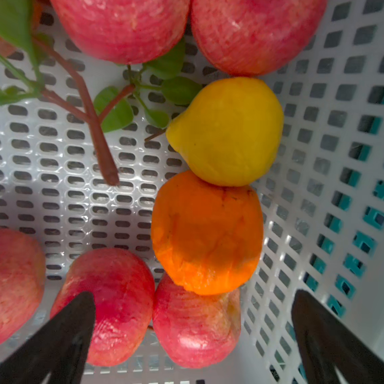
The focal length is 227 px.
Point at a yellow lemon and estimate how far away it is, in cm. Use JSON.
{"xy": [227, 130], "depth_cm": 10.2}
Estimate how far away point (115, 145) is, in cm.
15.0
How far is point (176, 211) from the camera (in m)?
0.112
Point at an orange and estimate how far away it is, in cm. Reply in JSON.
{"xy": [206, 233], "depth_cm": 10.7}
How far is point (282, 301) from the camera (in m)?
0.131
